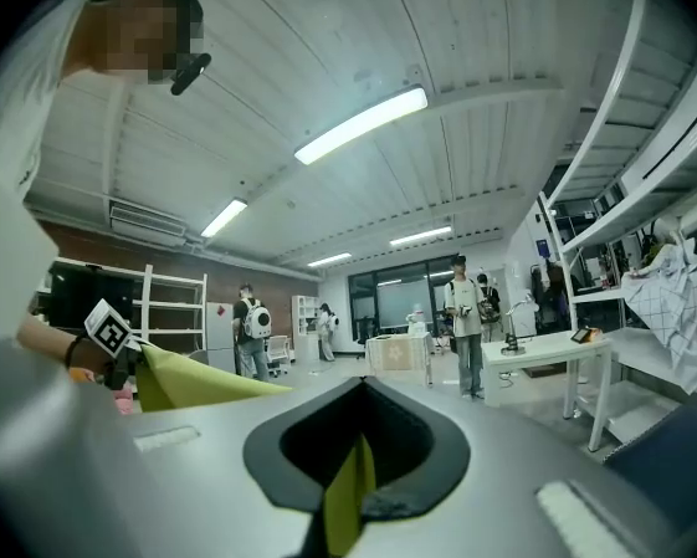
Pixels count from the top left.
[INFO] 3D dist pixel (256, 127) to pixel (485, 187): 3.01 meters.
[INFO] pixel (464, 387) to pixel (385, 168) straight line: 2.74 meters.
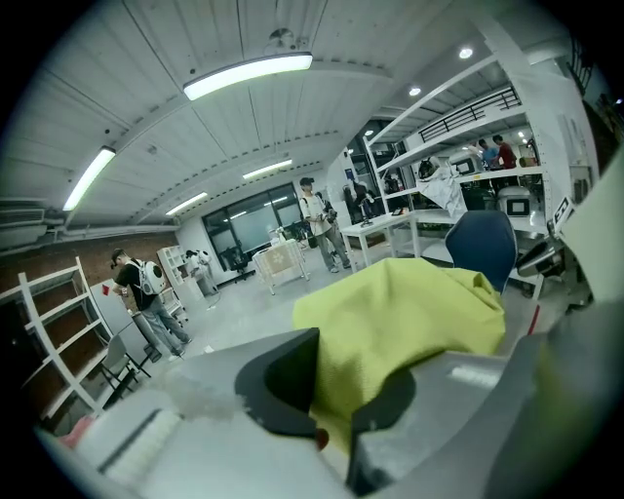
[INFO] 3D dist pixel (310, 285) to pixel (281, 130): 2.85 meters.
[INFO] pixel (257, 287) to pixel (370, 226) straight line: 2.82 meters.
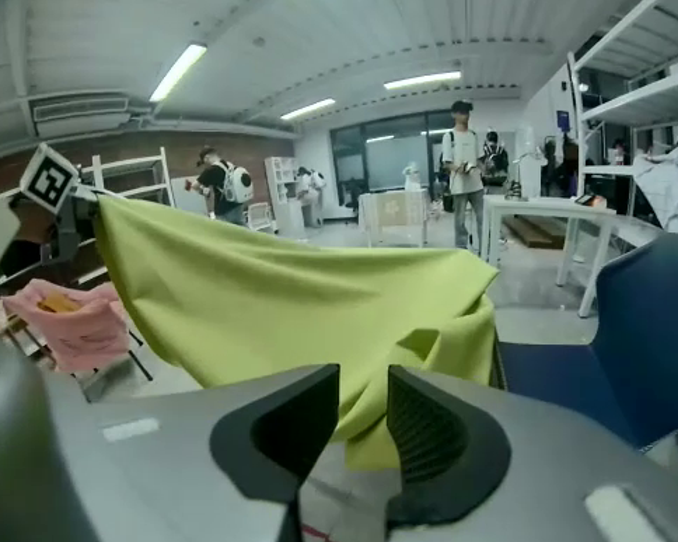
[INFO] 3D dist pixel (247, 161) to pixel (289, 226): 1.75 meters.
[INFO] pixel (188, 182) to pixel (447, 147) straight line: 3.54 meters.
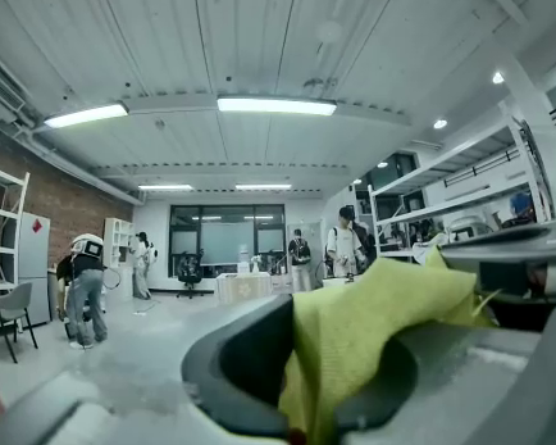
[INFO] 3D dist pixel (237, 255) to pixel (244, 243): 0.37 meters.
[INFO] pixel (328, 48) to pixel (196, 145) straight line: 2.36 meters.
